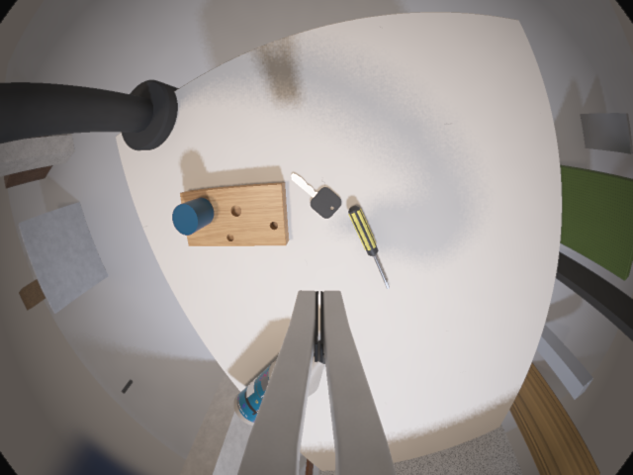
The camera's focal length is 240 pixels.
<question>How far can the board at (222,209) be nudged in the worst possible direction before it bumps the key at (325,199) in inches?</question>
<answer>0.3 inches.</answer>
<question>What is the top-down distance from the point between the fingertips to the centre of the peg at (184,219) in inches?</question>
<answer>5.4 inches.</answer>
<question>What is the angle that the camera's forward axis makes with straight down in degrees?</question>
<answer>19 degrees.</answer>
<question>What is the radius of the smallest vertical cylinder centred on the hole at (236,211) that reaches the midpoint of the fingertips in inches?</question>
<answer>3.8 inches.</answer>
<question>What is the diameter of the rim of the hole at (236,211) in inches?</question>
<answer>0.5 inches.</answer>
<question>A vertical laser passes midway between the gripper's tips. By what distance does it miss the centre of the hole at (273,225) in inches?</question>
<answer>2.1 inches.</answer>
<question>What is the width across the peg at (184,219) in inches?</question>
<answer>1.3 inches.</answer>
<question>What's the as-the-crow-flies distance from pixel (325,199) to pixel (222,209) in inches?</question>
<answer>4.3 inches.</answer>
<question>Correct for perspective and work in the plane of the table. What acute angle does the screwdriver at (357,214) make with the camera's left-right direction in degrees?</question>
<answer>63 degrees.</answer>
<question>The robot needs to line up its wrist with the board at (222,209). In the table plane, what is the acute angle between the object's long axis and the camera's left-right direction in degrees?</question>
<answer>2 degrees.</answer>
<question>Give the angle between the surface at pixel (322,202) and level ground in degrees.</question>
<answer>0 degrees.</answer>
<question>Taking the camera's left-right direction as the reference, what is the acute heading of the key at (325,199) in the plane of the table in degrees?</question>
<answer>41 degrees.</answer>
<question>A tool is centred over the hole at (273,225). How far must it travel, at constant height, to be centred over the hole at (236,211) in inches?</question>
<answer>1.7 inches.</answer>
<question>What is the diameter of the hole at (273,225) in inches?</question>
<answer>0.3 inches.</answer>
